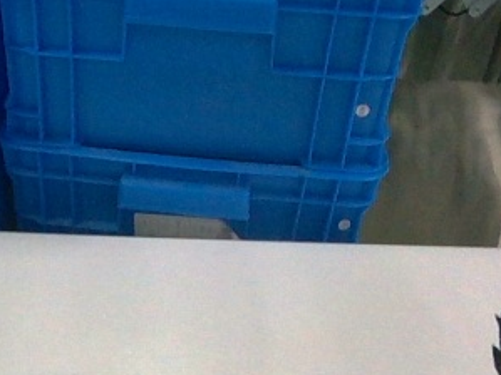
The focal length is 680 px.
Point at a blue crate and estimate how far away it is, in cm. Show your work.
Location: (208, 59)
Opposite edges: (8, 51), (400, 60)
Size in pixels = √((400 - 8)² + (60 - 51)²) = 392 px
Physical size ≈ 28.8 cm
Distance from the camera = focal length · physical size / size in pixels = 680 · 28.8 / 392 = 50.0 cm
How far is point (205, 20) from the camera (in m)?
0.464
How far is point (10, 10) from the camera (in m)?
0.485
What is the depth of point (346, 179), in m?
0.523
